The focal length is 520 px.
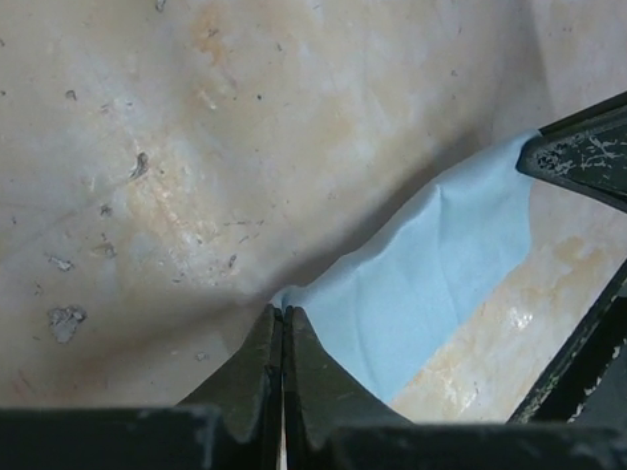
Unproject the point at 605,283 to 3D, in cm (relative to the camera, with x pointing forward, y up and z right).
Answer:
(29.9, -2.7, 16.3)

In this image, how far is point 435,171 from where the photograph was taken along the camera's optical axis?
0.202 metres

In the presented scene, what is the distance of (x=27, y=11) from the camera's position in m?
0.113

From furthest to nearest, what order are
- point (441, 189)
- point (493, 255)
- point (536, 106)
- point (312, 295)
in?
point (536, 106), point (493, 255), point (441, 189), point (312, 295)

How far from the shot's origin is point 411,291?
0.624 feet

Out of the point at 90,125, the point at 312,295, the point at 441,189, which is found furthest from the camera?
the point at 441,189

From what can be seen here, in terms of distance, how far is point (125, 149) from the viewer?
0.129 meters

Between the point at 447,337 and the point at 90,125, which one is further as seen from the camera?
the point at 447,337

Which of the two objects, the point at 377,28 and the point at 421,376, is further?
the point at 421,376

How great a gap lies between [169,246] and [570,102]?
0.215 m

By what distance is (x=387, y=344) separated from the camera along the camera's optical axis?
18.6 centimetres

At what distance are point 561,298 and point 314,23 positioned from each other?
0.192m

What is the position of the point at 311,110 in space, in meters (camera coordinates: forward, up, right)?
(0.164, 0.039, -0.001)

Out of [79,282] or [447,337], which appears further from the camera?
[447,337]

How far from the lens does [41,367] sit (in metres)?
0.119

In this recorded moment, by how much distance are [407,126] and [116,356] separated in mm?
126

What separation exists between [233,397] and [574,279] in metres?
0.245

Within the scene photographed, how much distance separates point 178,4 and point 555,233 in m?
0.208

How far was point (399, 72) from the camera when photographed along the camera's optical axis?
0.187m

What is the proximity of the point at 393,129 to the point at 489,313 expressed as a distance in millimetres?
98

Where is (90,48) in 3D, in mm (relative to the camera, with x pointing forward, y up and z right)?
(122, 45, -53)

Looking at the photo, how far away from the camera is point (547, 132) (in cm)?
19.4

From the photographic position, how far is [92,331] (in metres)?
0.126
